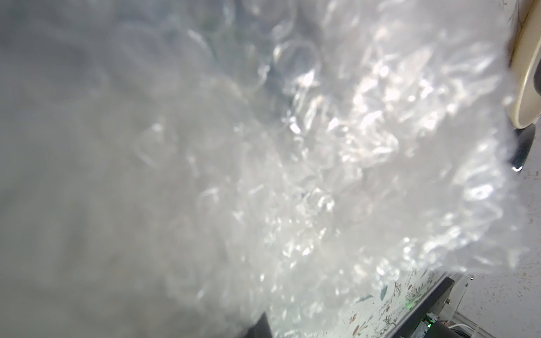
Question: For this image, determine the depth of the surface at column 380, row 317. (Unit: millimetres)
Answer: The surface at column 380, row 317 sits about 245 millimetres away.

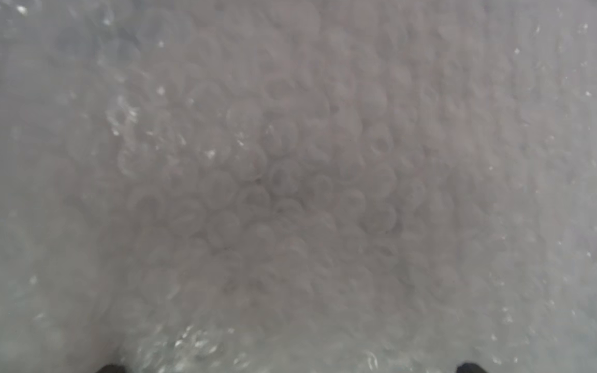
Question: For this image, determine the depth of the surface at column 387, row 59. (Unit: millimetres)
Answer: The surface at column 387, row 59 sits about 102 millimetres away.

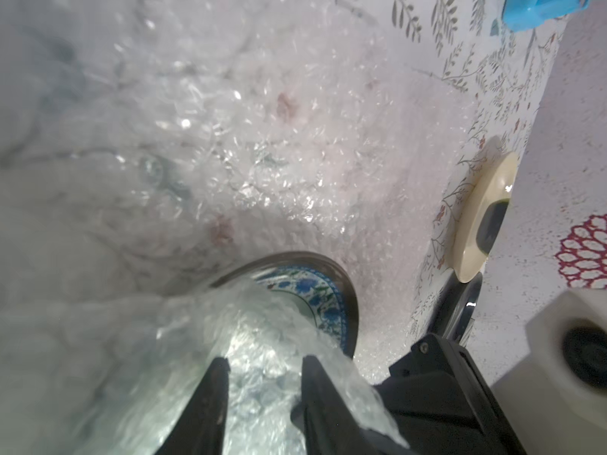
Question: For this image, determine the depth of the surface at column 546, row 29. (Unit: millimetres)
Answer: The surface at column 546, row 29 sits about 301 millimetres away.

